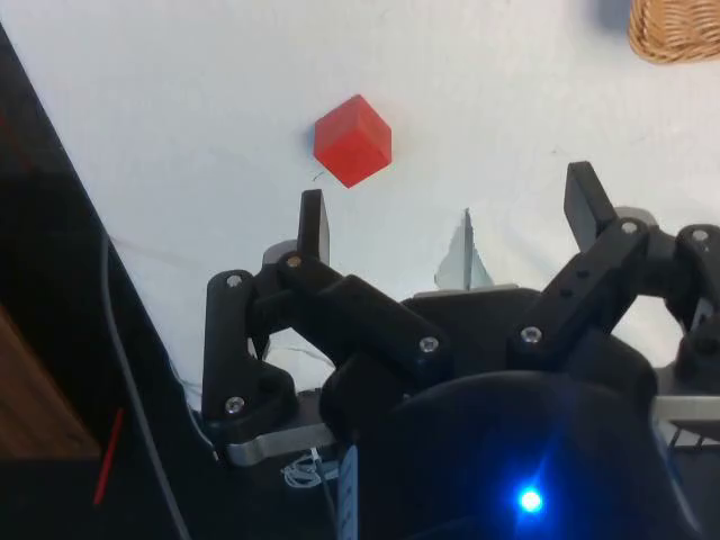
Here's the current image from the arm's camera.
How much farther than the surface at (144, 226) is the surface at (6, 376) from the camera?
About 0.291 meters further away.
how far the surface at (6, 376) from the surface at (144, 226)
Roughly 0.458 meters.
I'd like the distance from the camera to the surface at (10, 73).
Looks like 1.482 meters.
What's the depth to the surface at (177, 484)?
I'd estimate 1.173 meters.
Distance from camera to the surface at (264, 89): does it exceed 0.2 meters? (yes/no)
yes
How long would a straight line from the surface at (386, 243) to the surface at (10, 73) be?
Close to 1.156 meters.
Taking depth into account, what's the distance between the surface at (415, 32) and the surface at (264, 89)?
About 0.139 meters apart.
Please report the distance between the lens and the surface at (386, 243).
Depth: 0.733 meters.
